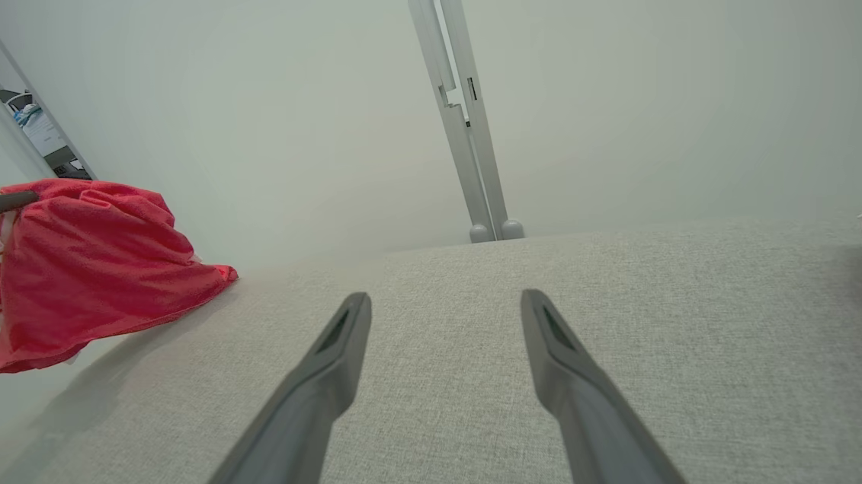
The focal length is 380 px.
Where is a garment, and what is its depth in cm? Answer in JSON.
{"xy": [90, 259], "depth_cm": 38.7}
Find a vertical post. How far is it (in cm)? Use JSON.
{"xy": [465, 151], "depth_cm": 68.9}
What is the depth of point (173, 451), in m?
0.27
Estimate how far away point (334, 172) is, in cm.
79.6
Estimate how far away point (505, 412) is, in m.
0.21
